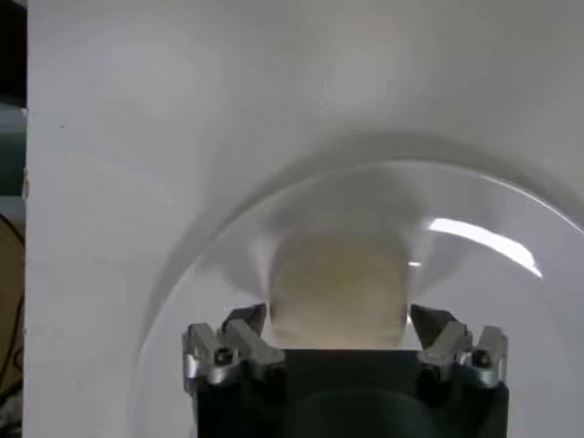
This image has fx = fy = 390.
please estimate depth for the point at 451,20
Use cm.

24.3

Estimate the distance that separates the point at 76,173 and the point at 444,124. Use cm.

23.9

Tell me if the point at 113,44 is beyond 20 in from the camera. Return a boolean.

False

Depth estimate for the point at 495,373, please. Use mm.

142

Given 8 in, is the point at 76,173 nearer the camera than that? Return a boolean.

False

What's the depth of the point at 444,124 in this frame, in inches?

9.6

